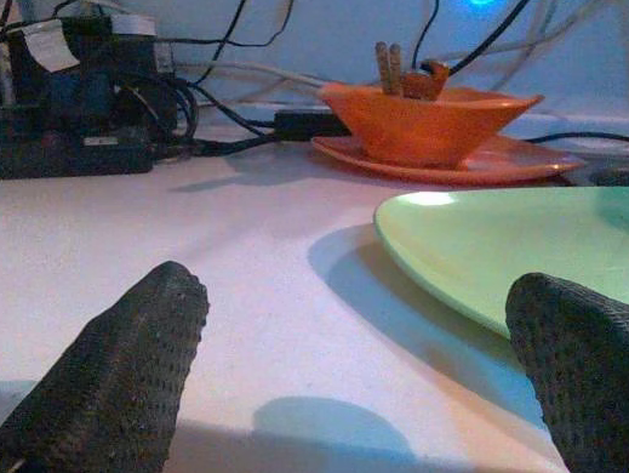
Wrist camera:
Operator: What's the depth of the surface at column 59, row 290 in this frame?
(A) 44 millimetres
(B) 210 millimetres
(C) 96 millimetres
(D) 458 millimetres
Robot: B
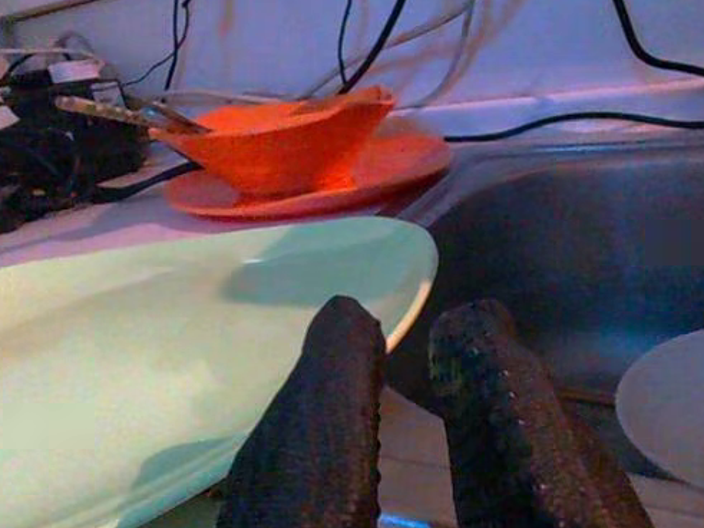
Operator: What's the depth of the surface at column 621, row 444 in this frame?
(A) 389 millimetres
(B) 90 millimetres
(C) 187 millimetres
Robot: A
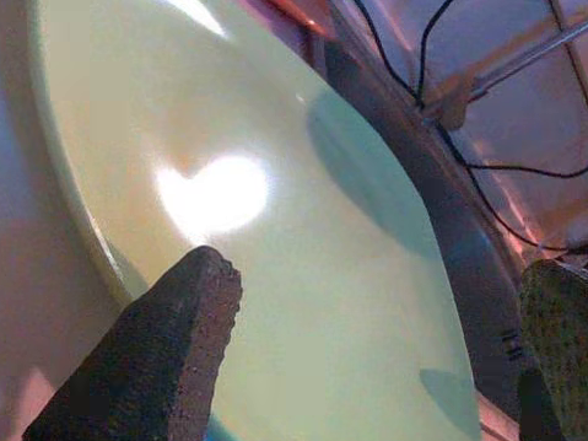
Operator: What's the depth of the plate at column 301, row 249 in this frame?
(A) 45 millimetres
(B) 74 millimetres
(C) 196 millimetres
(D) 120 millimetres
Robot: C
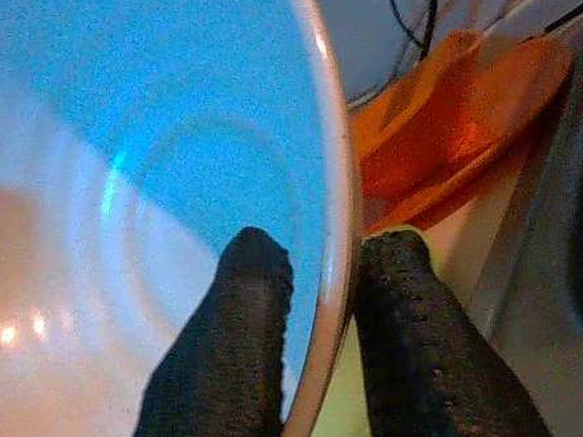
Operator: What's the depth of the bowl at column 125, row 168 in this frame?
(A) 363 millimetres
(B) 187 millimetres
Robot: B
